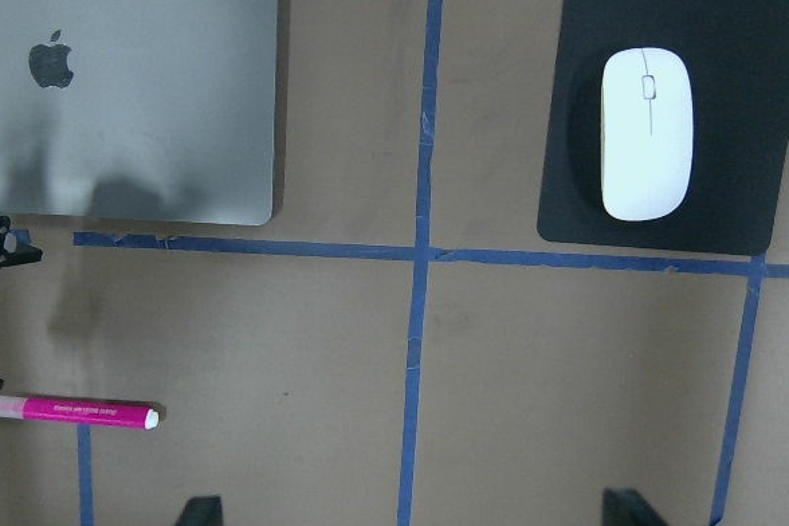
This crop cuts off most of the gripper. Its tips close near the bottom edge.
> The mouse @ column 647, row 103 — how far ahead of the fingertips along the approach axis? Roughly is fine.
25 centimetres from the fingertips.
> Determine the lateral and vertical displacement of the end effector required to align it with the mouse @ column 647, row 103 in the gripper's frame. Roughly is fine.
It's 17 centimetres right and 15 centimetres up.
